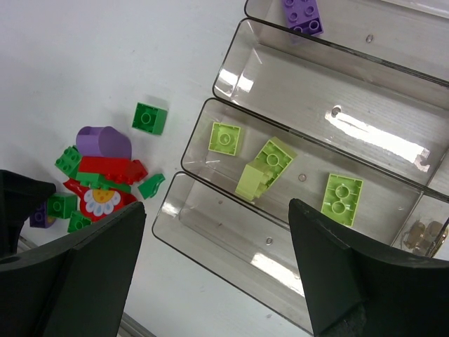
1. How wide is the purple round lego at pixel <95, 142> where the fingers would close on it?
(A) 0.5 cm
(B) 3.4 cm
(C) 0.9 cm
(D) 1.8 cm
B
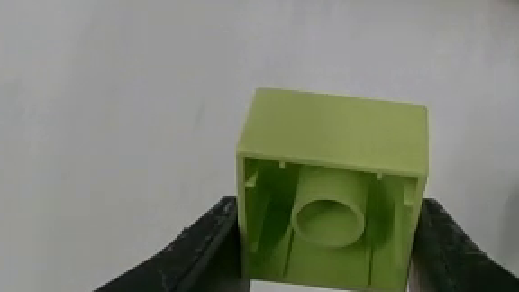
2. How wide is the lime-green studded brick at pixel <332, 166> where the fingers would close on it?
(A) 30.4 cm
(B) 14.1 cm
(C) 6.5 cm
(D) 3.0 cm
D
